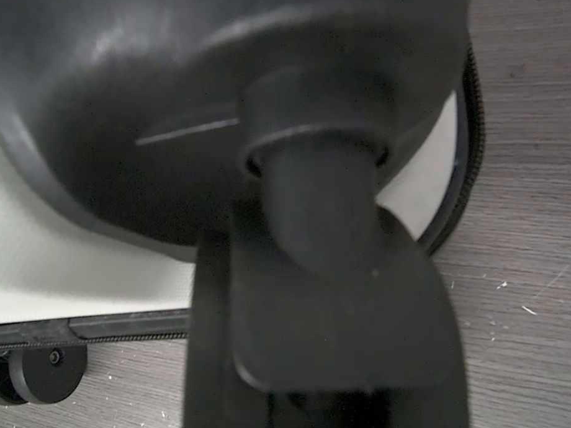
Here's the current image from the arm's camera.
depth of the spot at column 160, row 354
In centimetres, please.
28.9

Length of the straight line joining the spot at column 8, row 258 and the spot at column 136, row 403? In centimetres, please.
25.1

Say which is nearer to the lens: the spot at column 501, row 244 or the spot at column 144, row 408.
spot at column 501, row 244

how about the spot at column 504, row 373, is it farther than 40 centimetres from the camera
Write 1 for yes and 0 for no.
0

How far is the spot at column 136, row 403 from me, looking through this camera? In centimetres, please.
28.9

